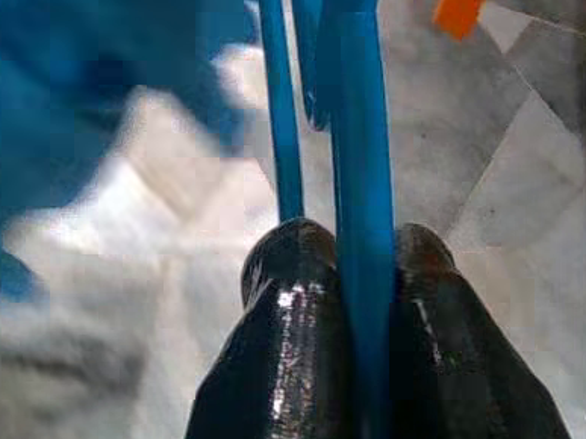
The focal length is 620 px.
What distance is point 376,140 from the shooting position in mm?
78

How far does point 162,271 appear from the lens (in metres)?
0.759

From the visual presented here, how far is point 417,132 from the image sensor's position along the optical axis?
87.8cm

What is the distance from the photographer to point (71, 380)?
69.7 centimetres

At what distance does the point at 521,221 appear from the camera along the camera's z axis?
0.849 meters

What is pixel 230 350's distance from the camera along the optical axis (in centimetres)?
6.7

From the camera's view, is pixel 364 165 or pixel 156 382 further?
pixel 156 382

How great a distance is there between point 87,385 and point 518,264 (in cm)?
57.1

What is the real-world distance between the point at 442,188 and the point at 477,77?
0.201m

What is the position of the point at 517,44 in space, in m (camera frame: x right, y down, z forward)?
(0.351, -0.274, 0.963)

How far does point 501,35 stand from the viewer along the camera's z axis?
0.966 meters

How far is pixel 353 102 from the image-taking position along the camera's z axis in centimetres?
7.9

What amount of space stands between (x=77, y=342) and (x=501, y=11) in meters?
0.805

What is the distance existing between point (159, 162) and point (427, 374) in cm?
78.1

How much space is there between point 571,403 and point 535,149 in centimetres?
35.6

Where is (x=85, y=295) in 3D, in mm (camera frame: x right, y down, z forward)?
(-250, 92, 736)

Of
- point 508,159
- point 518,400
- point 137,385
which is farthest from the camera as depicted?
point 508,159

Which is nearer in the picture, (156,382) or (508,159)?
(156,382)

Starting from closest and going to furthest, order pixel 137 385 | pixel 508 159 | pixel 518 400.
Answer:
pixel 518 400
pixel 137 385
pixel 508 159

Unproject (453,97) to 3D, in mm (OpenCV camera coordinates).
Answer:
(237, -180, 908)

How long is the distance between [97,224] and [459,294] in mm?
750

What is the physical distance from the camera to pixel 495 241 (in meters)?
0.834
